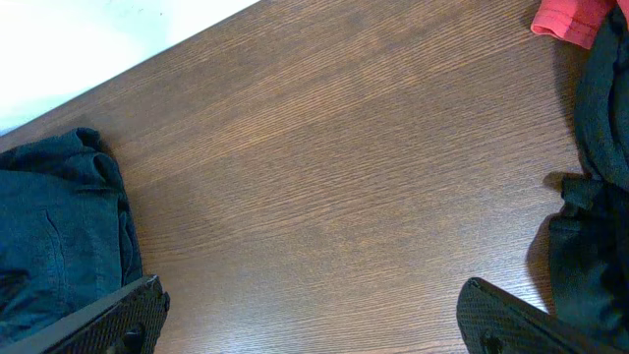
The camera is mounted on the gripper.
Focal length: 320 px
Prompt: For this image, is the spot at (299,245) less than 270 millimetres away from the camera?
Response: no

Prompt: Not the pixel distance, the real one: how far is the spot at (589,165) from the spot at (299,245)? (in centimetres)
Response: approx. 27.5 centimetres

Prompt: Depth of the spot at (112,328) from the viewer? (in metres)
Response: approx. 0.071 metres

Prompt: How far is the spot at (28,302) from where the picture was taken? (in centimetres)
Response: approx. 36.6 centimetres

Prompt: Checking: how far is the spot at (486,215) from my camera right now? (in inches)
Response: approx. 11.7 inches

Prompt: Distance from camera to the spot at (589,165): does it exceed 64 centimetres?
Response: no

